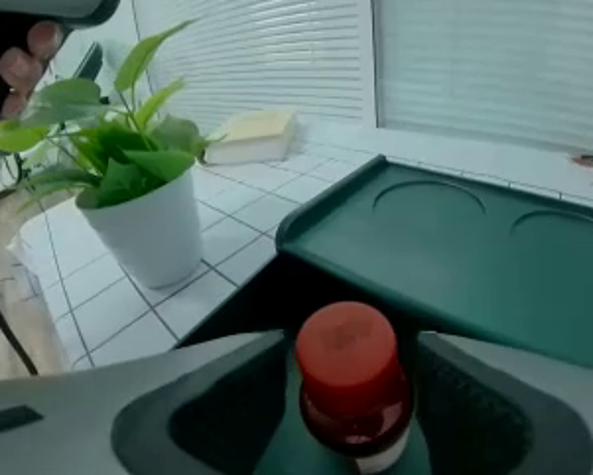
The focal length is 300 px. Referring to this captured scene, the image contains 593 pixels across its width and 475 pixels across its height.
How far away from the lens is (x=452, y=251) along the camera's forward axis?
0.16 m

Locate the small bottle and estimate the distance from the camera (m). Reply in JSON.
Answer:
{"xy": [351, 401], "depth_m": 0.077}

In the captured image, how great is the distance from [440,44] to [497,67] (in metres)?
0.11

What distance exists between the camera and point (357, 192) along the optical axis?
229 mm

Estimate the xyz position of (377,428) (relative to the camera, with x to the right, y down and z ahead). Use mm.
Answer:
(22, 59, 83)

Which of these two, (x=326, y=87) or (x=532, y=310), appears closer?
(x=532, y=310)

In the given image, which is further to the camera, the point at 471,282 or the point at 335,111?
the point at 335,111

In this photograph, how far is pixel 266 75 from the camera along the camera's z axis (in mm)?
712

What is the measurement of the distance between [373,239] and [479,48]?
0.45 meters

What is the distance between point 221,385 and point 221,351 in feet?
0.05

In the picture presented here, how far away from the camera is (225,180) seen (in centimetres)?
45.9

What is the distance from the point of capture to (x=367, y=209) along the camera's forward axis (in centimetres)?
20.9

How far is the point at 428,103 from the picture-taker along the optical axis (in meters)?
0.49

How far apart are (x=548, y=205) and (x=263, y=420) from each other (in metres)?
0.22

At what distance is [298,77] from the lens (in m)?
0.65

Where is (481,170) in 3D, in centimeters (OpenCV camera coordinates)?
(25.5, -8.7, 35.3)

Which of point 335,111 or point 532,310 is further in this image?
point 335,111

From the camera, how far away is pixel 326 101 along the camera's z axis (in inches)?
24.95
